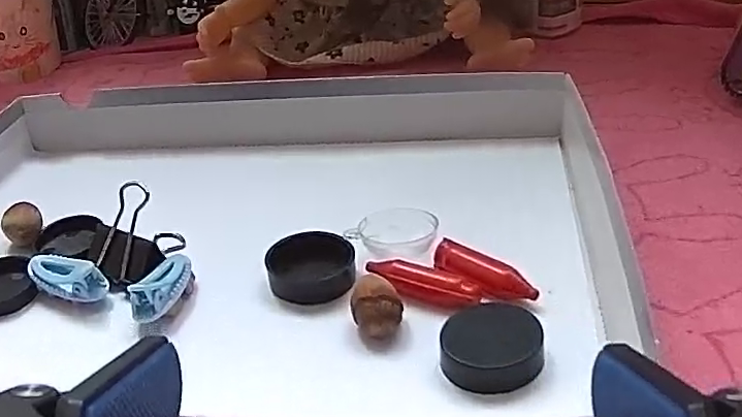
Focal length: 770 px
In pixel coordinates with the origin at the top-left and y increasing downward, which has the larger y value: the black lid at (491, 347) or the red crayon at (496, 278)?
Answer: the black lid
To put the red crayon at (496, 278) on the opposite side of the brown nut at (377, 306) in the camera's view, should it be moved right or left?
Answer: left
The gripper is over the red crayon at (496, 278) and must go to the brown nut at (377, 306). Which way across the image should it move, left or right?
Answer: left
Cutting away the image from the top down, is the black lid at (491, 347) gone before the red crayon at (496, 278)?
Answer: no
